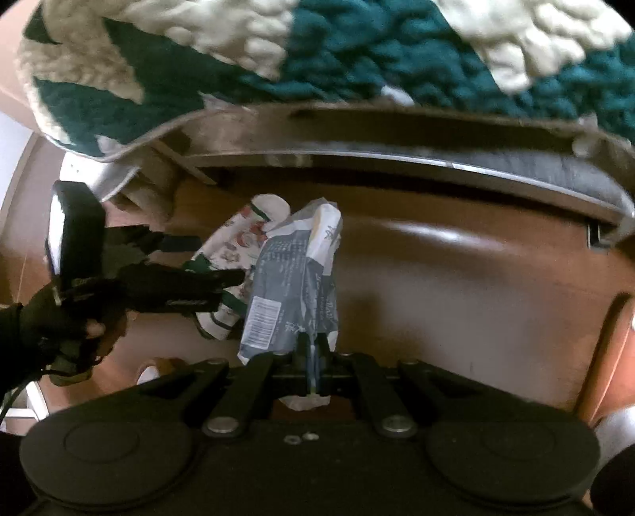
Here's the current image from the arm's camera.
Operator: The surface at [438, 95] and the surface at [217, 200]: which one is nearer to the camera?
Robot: the surface at [438, 95]
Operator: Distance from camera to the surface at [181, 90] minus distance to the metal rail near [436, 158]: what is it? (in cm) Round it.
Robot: -5 cm
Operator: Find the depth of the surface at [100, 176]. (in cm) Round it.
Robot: 32 cm
